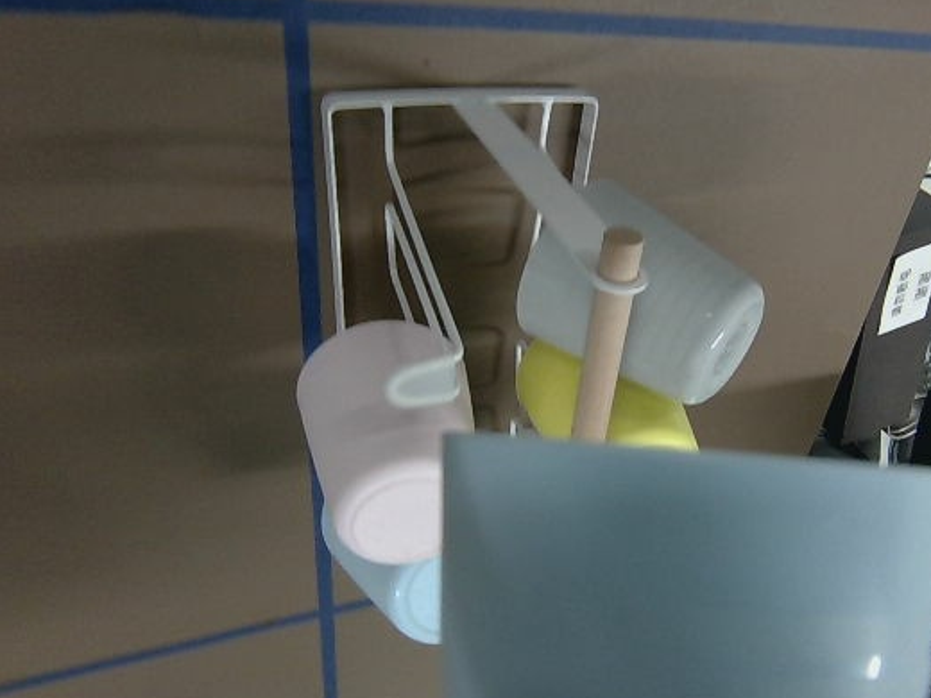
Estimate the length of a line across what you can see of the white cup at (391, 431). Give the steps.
Actual span: about 10.1 cm
Edges: (364, 322), (423, 559)
Span in pixels = sqrt((423 - 364)^2 + (559 - 322)^2) = 244 px
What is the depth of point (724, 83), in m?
0.445
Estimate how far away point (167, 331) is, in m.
0.401
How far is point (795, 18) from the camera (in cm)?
43.9
